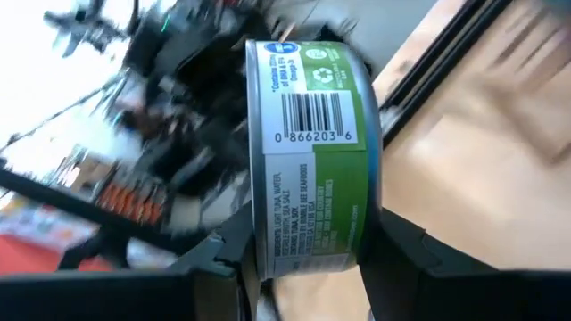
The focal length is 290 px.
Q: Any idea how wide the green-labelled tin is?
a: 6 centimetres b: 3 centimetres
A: b
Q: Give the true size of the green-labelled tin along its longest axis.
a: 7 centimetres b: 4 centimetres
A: a
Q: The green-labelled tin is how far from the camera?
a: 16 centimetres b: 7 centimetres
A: b
